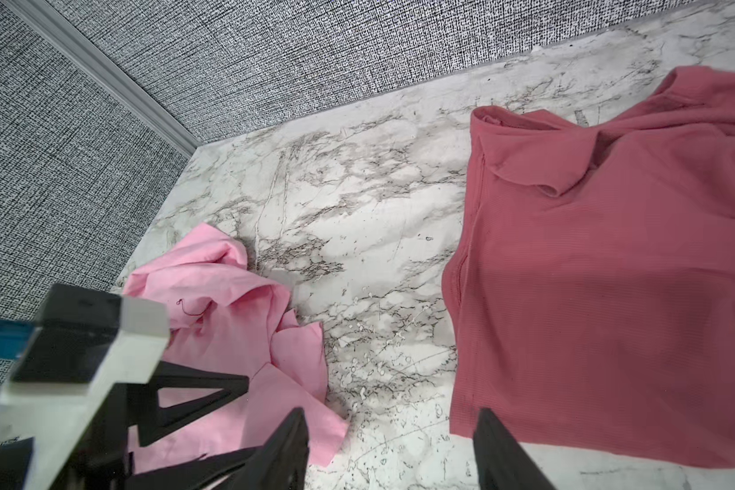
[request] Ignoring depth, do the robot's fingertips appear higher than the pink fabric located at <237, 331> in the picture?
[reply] No.
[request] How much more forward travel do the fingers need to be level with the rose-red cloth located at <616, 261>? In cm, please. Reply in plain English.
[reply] Along where the gripper points, the separation between its tips and the rose-red cloth located at <616, 261> is 10.3 centimetres.
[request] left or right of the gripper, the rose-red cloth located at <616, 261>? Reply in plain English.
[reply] To line up with the rose-red cloth located at <616, 261>, the gripper must shift right.
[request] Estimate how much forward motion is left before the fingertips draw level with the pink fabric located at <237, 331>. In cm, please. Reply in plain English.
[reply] Looking down the gripper's axis, the fingertips are behind the pink fabric located at <237, 331> by 21.4 centimetres.
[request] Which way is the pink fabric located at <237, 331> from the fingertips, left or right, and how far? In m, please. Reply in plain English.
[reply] Centering the tool tip on the pink fabric located at <237, 331> calls for a sideways translation of 0.178 metres to the left.
